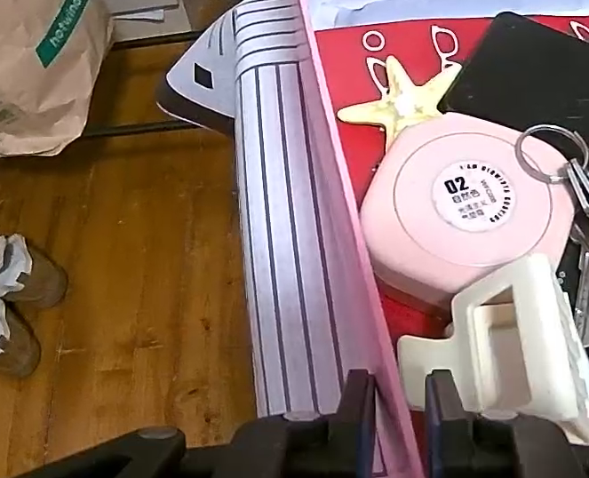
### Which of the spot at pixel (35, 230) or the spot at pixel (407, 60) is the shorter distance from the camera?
The spot at pixel (407, 60) is nearer.

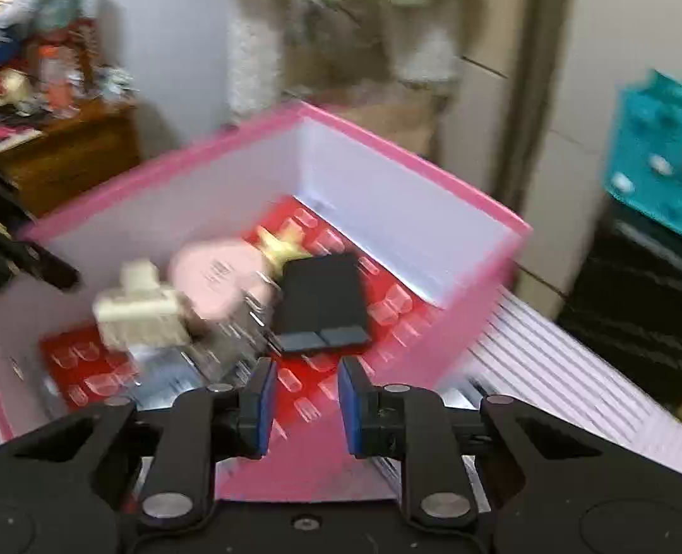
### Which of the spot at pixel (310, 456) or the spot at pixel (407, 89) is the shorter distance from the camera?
The spot at pixel (310, 456) is nearer.

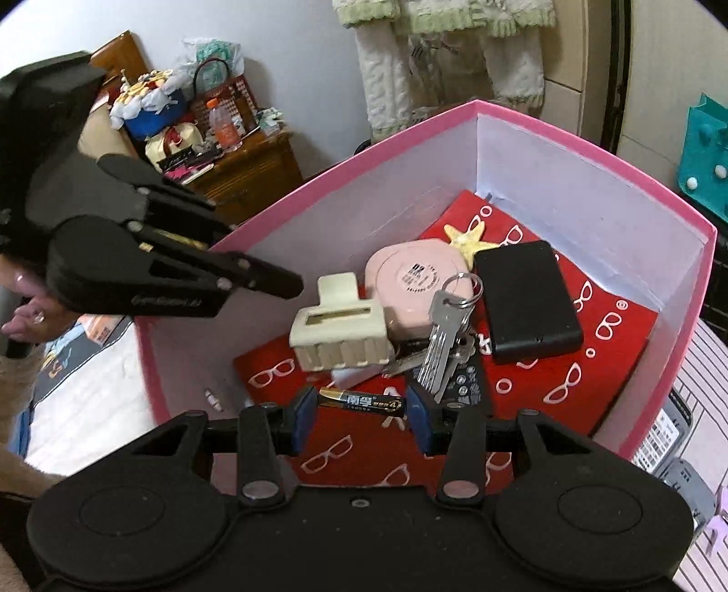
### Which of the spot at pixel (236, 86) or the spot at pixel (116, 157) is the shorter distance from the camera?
The spot at pixel (116, 157) is nearer.

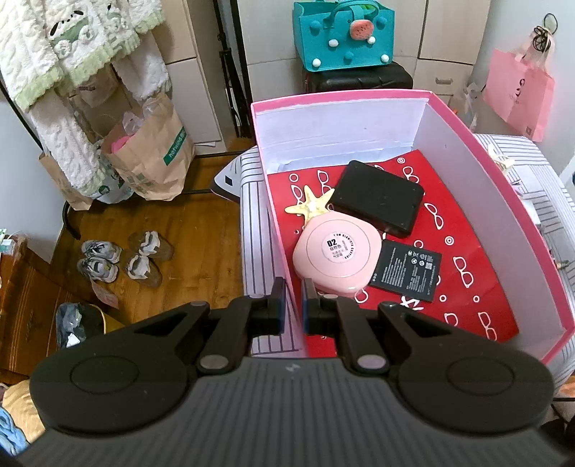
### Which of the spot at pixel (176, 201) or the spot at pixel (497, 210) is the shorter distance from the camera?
The spot at pixel (497, 210) is nearer.

